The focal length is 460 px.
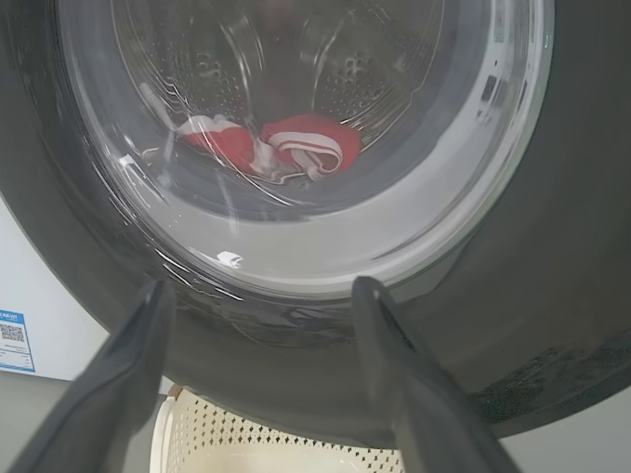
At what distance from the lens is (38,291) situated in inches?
18.35

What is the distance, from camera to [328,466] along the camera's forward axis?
565 millimetres

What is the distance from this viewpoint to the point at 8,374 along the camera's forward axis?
557 mm

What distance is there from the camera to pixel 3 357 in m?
0.534

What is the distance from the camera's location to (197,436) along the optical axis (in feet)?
1.709

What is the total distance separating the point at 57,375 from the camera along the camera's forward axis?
552 millimetres

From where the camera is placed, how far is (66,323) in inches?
19.57
